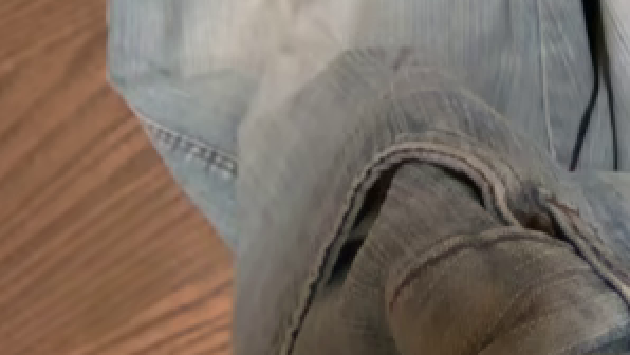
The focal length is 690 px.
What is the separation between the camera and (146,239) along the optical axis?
32.0cm

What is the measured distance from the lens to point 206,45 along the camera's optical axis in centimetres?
27.8

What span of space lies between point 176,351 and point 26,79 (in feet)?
0.448

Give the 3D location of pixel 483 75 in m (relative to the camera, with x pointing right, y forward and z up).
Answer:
(0.063, 0.252, 0.039)

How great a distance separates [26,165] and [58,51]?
52 millimetres

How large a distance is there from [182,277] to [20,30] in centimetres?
13.0

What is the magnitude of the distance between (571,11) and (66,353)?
259mm

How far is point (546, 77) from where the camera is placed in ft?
0.828

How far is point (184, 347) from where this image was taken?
0.317 metres

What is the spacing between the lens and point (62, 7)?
12.90 inches

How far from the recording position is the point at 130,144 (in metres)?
0.322

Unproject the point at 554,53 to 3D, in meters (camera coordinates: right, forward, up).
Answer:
(0.092, 0.253, 0.048)

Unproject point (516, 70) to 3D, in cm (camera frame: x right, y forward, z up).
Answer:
(7.7, 25.2, 4.1)

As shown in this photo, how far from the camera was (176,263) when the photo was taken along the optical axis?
0.318 m

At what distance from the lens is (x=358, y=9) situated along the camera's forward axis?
263 mm

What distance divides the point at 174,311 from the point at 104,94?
10.0 centimetres

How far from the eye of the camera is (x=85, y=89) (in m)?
0.325

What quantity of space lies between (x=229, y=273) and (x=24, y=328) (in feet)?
0.301
